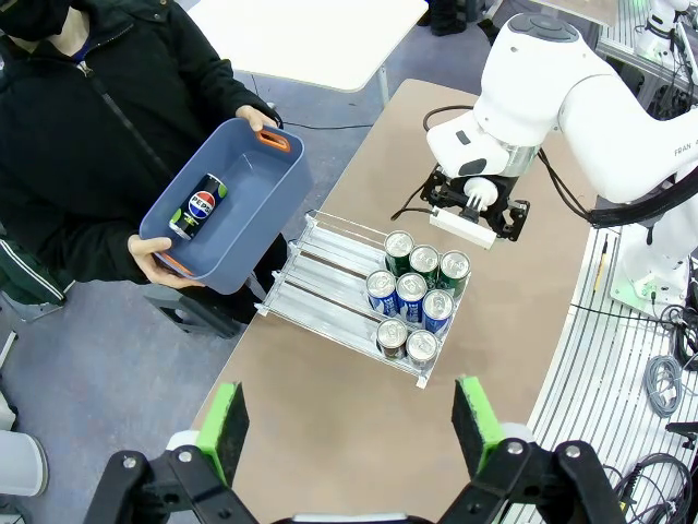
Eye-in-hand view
the surface at (x=472, y=143) camera depth ... 39.0 centimetres.
distance to the surface at (x=53, y=278) minus distance to the blue bin at (x=256, y=180) ... 106.8 centimetres.
real distance the dispenser at (x=328, y=257) to the blue bin at (x=256, y=180) ... 23.6 centimetres.
the dispenser at (x=328, y=257) camera depth ... 84.8 centimetres.
the surface at (x=392, y=479) distance from viewpoint ... 64.9 centimetres.
the surface at (x=207, y=478) depth (from camera) ... 8.6 centimetres.
viewer distance to the surface at (x=472, y=304) ... 76.1 centimetres.
dist the surface at (x=565, y=209) to the surface at (x=551, y=231) ... 7.8 centimetres.
